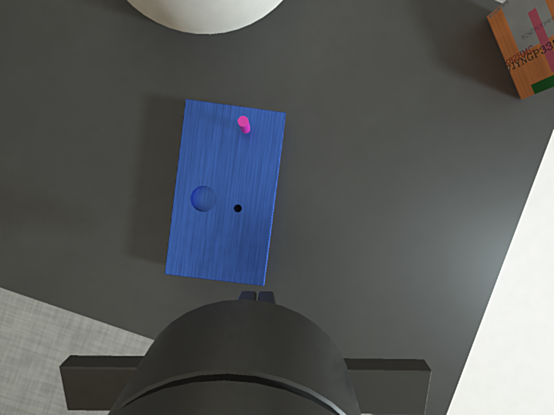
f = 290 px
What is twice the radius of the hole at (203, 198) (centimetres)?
2
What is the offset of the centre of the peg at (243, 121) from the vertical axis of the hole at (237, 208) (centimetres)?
6
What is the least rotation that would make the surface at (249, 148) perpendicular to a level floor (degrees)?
90
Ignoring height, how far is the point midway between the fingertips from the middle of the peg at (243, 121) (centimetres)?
10
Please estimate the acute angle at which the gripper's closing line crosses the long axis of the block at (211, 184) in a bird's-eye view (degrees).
83
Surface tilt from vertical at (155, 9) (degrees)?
4
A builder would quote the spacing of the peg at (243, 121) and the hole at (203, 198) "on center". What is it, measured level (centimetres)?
6
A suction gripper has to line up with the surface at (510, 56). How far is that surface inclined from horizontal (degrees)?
90
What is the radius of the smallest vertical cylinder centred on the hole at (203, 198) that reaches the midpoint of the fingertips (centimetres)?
7
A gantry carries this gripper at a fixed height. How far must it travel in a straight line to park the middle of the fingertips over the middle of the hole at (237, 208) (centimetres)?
5
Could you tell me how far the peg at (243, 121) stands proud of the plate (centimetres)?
2
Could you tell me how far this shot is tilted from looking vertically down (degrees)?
2
